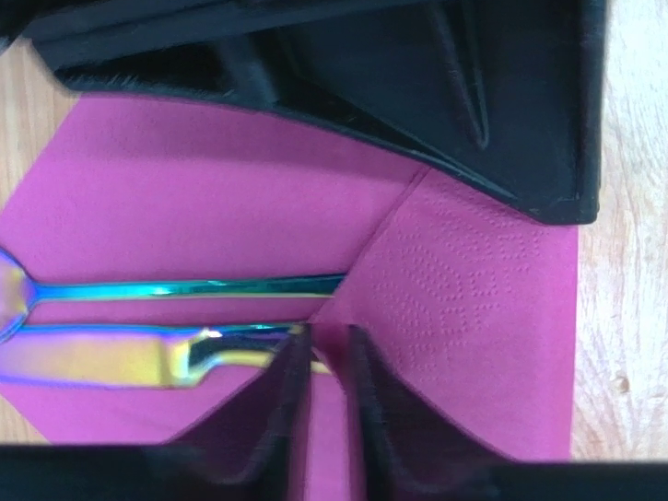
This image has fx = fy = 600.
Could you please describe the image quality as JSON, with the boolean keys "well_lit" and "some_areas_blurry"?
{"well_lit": true, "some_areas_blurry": true}
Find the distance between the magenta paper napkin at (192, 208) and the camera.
About 0.173m
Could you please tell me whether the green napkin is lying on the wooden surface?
There is a napkin on the wooden surface, but it is magenta rather than green.
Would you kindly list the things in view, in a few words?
Folded napkin, two shiny iridescent utensils, black gripper parts, wooden surface.
